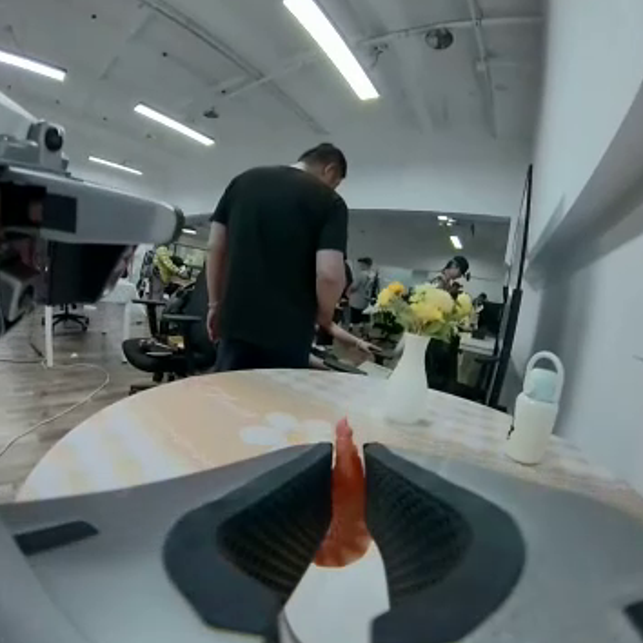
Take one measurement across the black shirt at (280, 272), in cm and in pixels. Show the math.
True size ≈ 62.0 cm
Endpoints: (280, 168), (280, 349)
Apparent size = 349 - 168 = 181 px
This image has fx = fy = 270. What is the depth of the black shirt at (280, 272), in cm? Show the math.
Distance from the camera = focal length · true size / apparent size = 270 · 62.0 / 181 = 92.5 cm
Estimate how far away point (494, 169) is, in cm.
278.1
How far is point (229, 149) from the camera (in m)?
4.76
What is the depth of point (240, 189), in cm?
85.7
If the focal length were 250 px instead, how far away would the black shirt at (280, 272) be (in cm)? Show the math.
Distance from the camera = focal length · true size / apparent size = 250 · 62.0 / 181 = 85.6 cm
